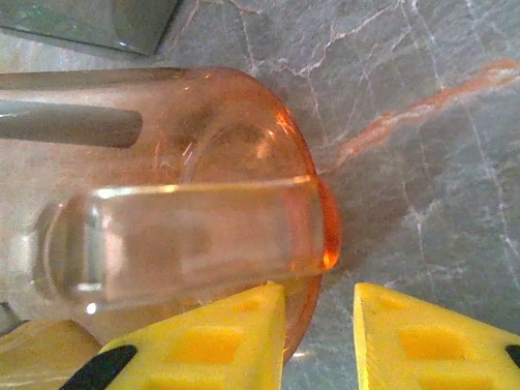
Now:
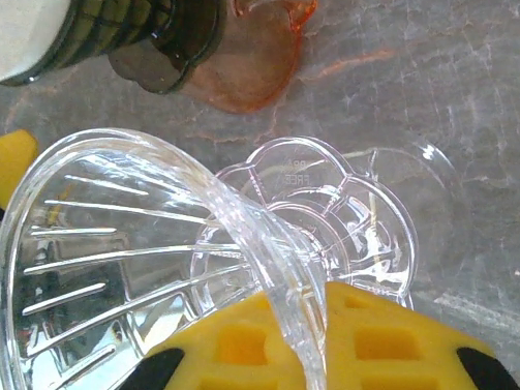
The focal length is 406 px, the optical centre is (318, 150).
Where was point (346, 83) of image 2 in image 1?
[407, 173]
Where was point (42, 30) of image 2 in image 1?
out of view
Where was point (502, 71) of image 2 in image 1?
out of view
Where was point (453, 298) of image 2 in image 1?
out of view
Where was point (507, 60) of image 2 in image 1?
out of view
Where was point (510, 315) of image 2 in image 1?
out of view
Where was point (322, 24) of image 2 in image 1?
[329, 39]
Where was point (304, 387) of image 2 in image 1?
on the gripper
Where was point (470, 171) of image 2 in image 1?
out of view
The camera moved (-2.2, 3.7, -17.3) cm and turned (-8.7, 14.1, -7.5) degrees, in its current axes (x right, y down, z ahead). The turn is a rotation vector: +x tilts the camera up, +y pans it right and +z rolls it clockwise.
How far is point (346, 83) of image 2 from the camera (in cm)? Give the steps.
In image 1: (407, 173)
Lens distortion: small
Without the rotation = (407, 173) rotated by (8.7, -14.1, 7.5) degrees = (306, 116)
Parallax in x = 306 - 346 = -40 px
Pixels from centre = 306 - 318 = -12 px
Depth = (focal length × move right - pixels from centre × move ahead) / parallax = (406 × (-2.2) - (-12) × (-17.3)) / (-40) = (-893.2 - 207.6) / (-40) = -1100.8 / (-40) = 27.5 cm
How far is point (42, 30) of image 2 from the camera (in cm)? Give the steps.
In image 1: out of view, so can't triangulate
Depth by eye ≈ 14.4 cm
